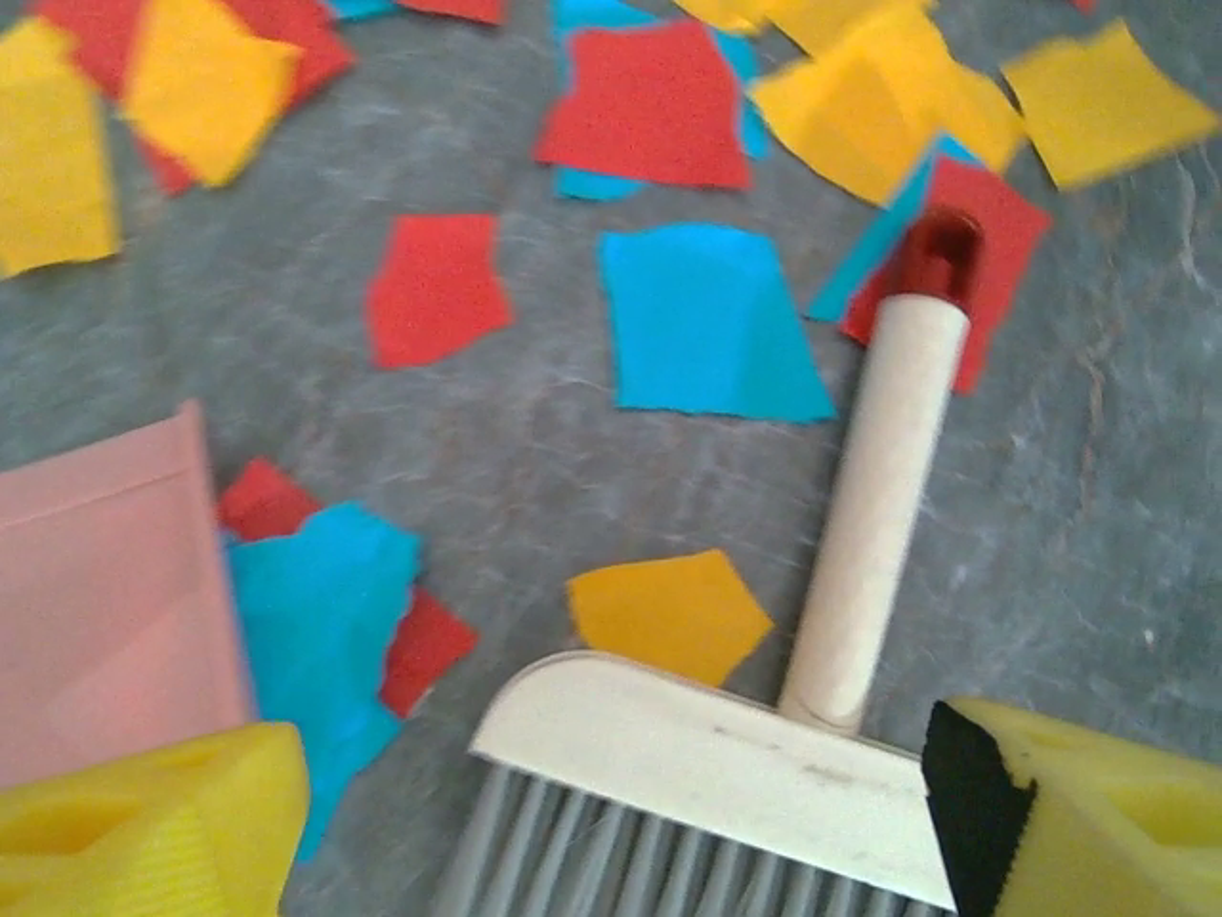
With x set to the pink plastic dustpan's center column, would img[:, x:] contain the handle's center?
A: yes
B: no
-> A
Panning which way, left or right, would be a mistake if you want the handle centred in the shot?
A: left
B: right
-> A
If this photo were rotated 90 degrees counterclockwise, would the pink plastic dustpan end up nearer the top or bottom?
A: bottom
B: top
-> A
